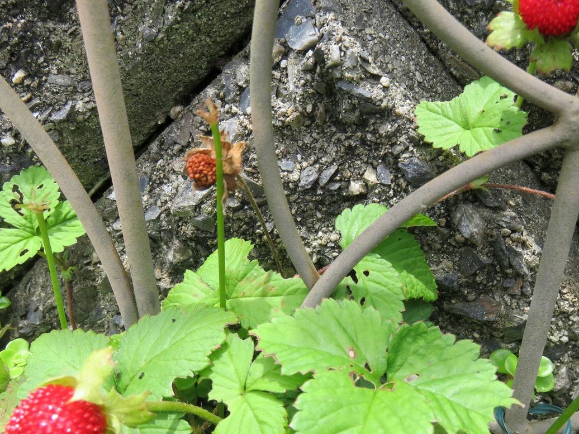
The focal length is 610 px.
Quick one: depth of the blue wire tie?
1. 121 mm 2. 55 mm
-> 1
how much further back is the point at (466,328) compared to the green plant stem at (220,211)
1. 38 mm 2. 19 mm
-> 1
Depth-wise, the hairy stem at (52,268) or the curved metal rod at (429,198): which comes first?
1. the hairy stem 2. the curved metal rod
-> 2
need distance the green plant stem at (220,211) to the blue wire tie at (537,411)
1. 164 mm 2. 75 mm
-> 2
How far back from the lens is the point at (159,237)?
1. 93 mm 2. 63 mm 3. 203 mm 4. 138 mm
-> 4
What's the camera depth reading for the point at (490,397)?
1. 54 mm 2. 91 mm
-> 2
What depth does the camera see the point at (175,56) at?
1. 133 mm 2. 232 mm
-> 1
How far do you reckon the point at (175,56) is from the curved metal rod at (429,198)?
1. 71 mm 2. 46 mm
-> 1
